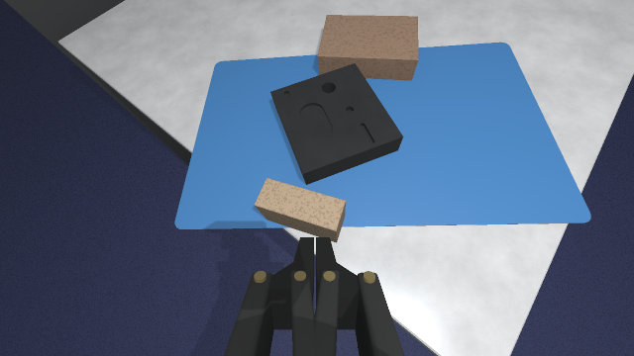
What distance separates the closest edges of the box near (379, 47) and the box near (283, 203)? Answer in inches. roughly 9.2 inches
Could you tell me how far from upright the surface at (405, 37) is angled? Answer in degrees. roughly 90 deg
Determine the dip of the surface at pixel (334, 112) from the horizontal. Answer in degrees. roughly 0 deg
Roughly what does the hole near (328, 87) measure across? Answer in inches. roughly 0.9 inches
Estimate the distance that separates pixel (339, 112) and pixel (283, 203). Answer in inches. roughly 6.4 inches
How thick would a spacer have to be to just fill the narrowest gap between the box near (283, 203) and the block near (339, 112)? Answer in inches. roughly 1.1 inches
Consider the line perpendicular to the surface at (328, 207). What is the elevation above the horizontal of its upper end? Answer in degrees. roughly 90 deg
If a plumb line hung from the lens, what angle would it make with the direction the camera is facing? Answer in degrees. roughly 26 deg
